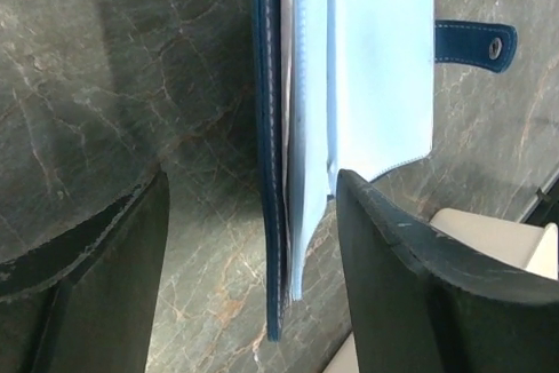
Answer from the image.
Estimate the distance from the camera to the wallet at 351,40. 17.9 cm
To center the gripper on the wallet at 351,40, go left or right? right
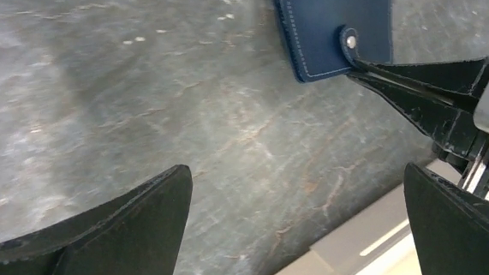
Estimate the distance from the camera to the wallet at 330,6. 26.9 cm
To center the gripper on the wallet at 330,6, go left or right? right
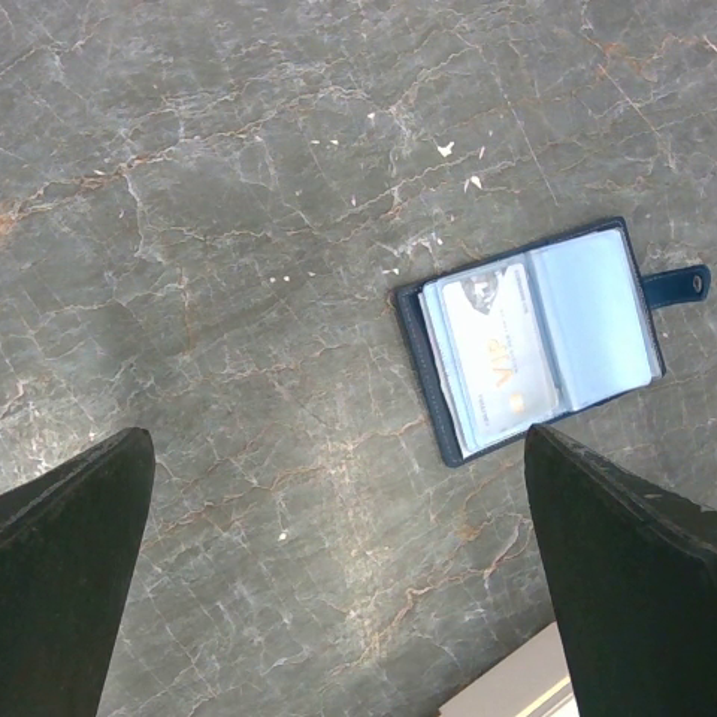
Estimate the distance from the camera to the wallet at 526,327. 36.4 cm
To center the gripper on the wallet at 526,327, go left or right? right
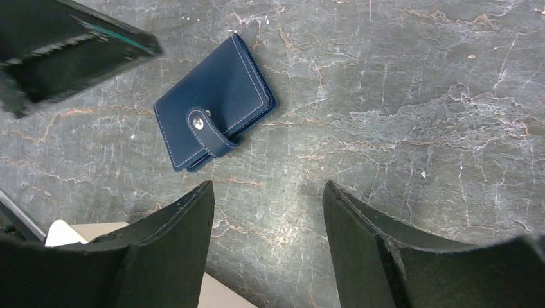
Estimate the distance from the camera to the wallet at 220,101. 22.1 cm
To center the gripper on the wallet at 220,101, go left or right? left
